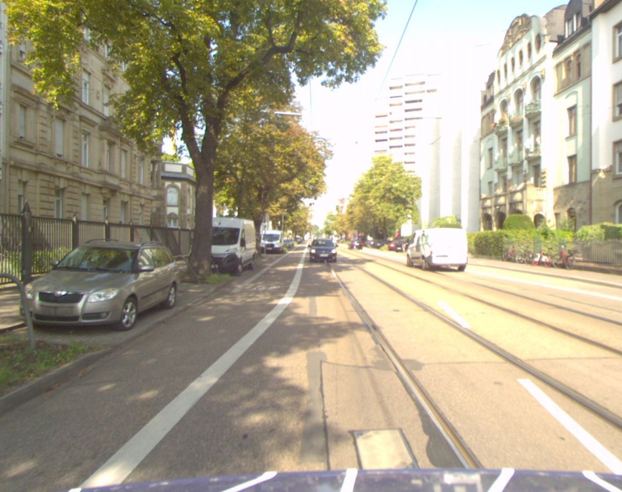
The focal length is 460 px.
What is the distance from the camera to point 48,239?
15008mm

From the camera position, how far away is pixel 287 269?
2356cm

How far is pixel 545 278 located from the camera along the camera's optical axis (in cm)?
1849

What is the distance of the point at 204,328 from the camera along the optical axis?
29.7 feet

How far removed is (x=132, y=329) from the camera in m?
8.51

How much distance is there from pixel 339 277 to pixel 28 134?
17283mm

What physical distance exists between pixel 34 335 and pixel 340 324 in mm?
5167

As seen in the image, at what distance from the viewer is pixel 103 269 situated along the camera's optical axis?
870 cm

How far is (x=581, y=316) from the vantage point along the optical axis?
920cm

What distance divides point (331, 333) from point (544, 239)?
24706 millimetres

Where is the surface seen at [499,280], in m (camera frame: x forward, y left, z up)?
(17.10, -7.29, -1.34)

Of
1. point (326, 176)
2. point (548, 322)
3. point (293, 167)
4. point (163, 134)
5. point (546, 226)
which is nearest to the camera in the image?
point (548, 322)

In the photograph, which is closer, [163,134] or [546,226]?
[163,134]

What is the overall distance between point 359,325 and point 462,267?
12126 millimetres

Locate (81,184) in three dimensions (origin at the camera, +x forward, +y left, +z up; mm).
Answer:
(29241, 13656, 3743)

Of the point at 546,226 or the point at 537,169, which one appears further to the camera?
the point at 537,169

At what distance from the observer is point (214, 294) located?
14.3m

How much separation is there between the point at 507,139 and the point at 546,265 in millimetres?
22779

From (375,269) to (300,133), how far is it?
41.6ft

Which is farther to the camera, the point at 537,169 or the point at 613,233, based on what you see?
the point at 537,169

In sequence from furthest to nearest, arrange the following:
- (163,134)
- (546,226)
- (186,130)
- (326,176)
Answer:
(326,176) → (546,226) → (163,134) → (186,130)

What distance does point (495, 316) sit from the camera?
30.3 ft

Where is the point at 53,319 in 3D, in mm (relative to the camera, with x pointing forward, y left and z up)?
(7445, 3864, -1116)
